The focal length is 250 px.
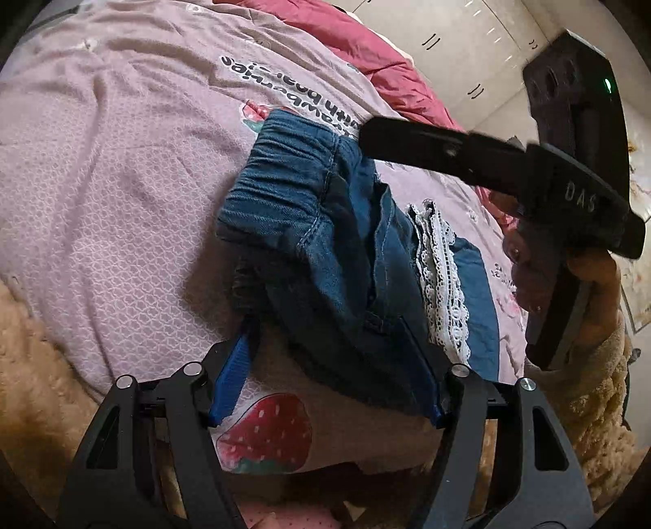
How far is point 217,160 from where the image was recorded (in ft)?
0.431

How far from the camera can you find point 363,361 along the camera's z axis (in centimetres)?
11.4

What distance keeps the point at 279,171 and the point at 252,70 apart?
236 millimetres

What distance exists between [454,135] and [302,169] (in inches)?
2.43

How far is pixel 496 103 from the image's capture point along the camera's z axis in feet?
6.665

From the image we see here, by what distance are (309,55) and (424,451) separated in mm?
599

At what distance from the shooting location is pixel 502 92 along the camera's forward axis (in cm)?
188.9

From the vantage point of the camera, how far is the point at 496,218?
3.272ft

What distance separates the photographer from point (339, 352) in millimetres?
110

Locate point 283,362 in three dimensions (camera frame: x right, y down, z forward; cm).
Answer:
(-2.0, 5.1, 11.5)

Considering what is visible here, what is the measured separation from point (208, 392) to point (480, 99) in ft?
10.931

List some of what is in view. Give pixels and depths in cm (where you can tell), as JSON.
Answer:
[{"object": "pink strawberry bedspread", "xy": [122, 163], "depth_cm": 9.2}, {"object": "white lace hem", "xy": [440, 277]}, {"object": "elastic waistband", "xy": [277, 183], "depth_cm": 9.4}]

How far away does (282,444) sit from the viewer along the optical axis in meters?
0.106

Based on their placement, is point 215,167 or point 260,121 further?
point 260,121

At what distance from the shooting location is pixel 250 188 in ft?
0.288

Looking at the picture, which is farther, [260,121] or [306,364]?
[260,121]

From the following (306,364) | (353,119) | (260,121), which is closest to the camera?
(306,364)

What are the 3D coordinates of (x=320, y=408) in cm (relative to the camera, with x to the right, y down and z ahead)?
(-0.2, 8.1, 12.0)
